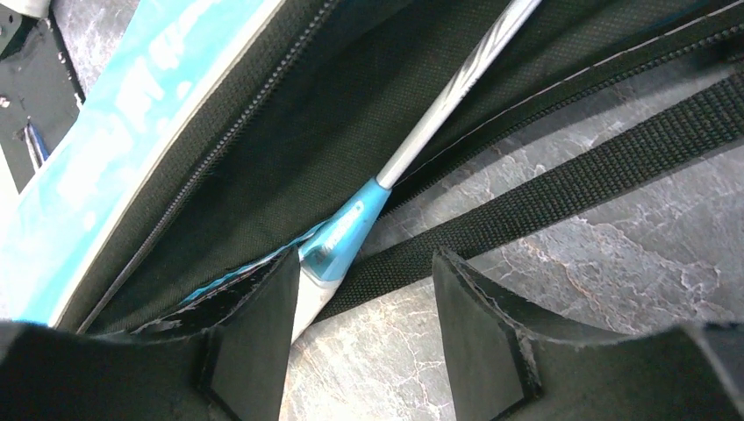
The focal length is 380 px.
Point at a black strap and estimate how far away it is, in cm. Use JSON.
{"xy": [688, 131], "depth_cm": 12.6}
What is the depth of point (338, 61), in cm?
14.1
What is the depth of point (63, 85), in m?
0.277
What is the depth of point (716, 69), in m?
0.121
